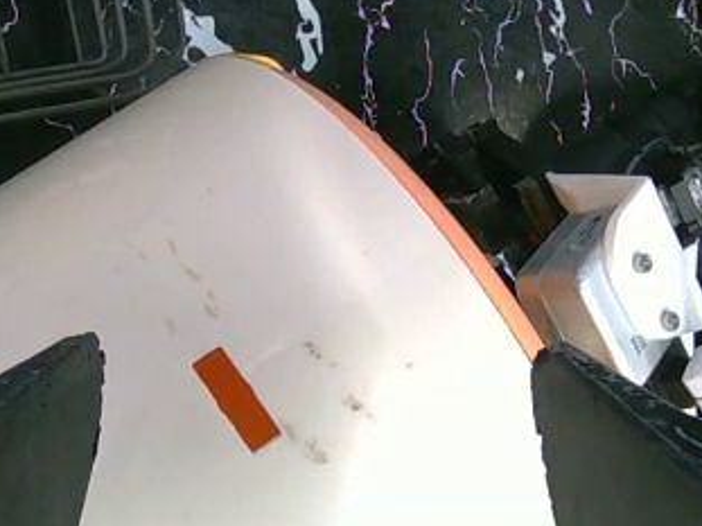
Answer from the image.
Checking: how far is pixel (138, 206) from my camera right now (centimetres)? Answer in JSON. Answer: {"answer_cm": 19.7}
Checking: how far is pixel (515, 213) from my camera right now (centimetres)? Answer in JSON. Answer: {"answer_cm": 29.9}
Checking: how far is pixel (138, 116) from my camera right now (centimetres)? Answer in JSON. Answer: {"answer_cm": 22.4}
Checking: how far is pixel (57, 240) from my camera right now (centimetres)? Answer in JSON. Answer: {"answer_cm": 19.6}
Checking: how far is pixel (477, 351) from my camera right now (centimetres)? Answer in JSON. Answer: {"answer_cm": 18.9}
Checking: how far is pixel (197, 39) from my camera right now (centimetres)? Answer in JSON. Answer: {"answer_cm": 40.6}
